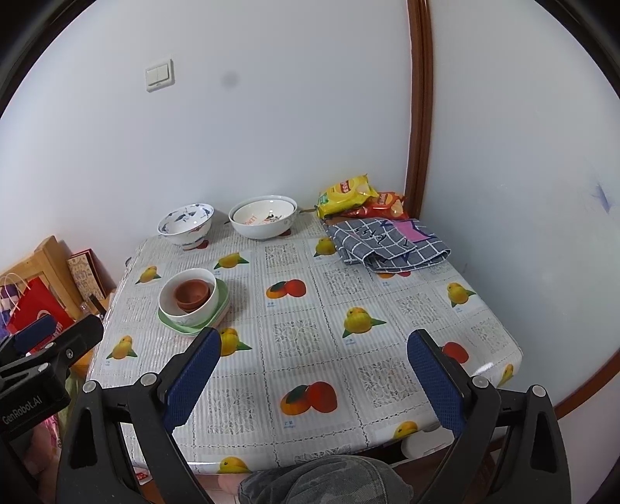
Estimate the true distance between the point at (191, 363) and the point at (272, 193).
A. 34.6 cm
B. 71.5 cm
B
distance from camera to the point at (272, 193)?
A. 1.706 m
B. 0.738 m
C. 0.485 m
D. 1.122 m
B
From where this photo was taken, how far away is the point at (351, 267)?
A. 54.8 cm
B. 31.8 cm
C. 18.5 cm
A
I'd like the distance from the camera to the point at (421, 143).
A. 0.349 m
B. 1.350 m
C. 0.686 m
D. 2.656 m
C
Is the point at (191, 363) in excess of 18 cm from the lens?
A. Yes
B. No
B
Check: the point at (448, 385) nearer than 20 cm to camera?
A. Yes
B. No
A
